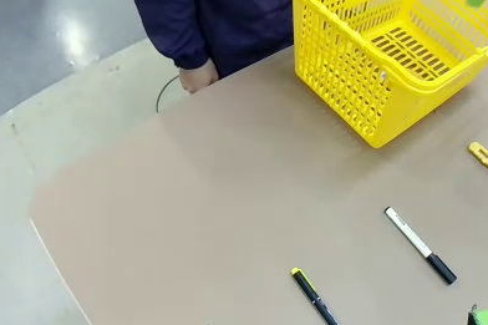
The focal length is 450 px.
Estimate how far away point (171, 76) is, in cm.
180.8
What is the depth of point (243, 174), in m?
0.61
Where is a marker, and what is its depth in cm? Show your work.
Pixel: (433, 260)
Edge pixels: (386, 208), (453, 282)
Span in pixels = √((453 − 386)² + (282 − 208)²) = 100 px
True span ≈ 13.7 cm
Depth = focal length × true span / span in pixels = 450 × 13.7 / 100 = 61.6 cm
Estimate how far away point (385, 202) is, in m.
0.63
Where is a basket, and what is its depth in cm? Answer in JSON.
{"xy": [354, 5], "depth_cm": 69.2}
